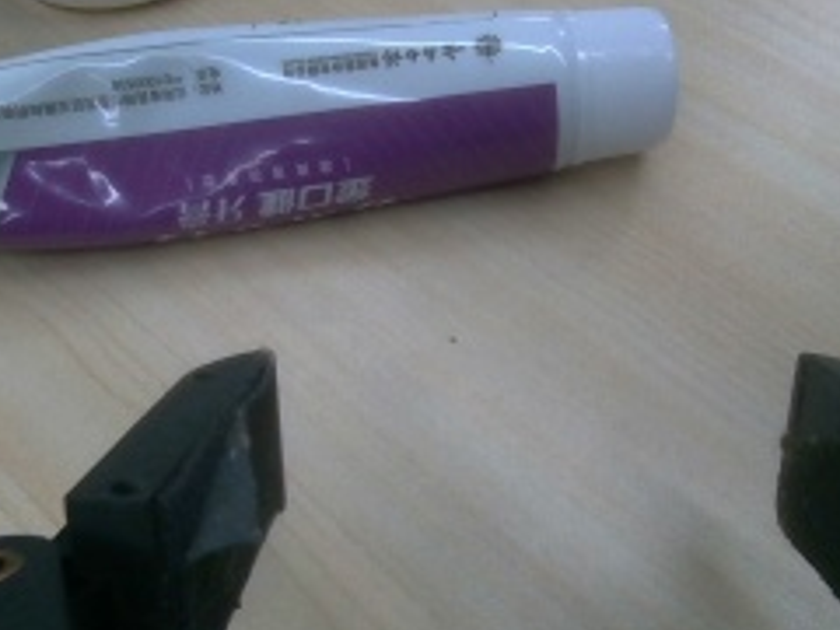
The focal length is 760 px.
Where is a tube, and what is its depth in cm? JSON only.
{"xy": [169, 134], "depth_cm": 14.0}
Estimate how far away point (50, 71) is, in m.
0.14
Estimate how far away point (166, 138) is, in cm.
14.0
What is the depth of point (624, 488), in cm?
13.2
